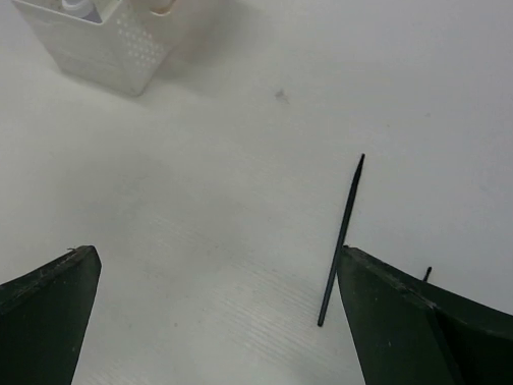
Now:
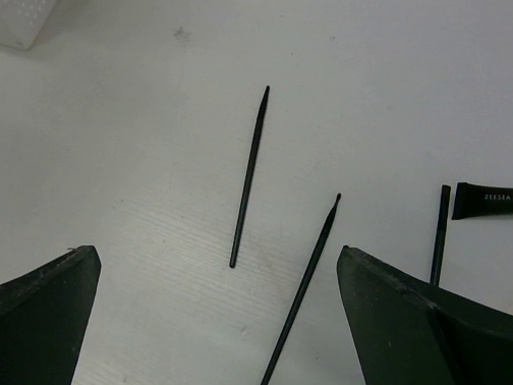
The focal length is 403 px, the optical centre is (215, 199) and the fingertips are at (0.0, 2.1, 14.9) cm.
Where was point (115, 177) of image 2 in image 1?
[210, 223]
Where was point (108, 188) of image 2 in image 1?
[203, 233]
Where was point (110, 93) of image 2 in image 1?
[210, 143]
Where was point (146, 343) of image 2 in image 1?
out of view
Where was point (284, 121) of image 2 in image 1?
[378, 190]
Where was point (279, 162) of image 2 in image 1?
[371, 229]
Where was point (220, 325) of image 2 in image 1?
[305, 381]
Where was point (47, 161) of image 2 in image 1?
[146, 199]
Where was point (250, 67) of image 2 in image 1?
[347, 135]
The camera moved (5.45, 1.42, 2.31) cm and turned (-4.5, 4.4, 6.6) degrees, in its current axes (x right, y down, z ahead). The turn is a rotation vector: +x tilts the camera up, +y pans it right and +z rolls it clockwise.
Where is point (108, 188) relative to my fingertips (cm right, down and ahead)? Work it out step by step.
Match in image 1: (203, 233)
Lens distortion: small
Without the rotation = (203, 233) rotated by (4.5, -4.4, -6.6) degrees = (174, 204)
Parallax in x = 174 - 108 = 66 px
Pixels from centre = 174 - 215 = -41 px
Depth = (focal length × move right - pixels from centre × move ahead) / parallax = (403 × 5.45 - (-41) × 2.31) / 66 = (2196.35 - (-94.71)) / 66 = 2291.06 / 66 = 34.7 cm
Right of the camera = (x - centre x) × depth / focal length = (108 - 215) × 34.7 / 403 = -9.2 cm
Down from the camera = (y - centre y) × depth / focal length = (188 - 199) × 34.7 / 403 = -0.9 cm
Offset = (right, down, depth) - fingertips = (-9.2, -0.9, 34.7) - (0.0, 2.1, 14.9) = (-9.2, -3.0, 19.8) cm
Is that point where the fingertips would close? no
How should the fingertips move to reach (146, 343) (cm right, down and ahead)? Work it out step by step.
Match in image 1: out of view, so can't triangulate
Depth ≈ 29.5 cm
Right of the camera ≈ -5.1 cm
Down from the camera ≈ 10.7 cm
Offset = (right, down, depth) - fingertips = (-5.1, 10.7, 29.5) - (0.0, 2.1, 14.9) = (-5.1, 8.6, 14.6) cm
Is that point where the fingertips would close? no
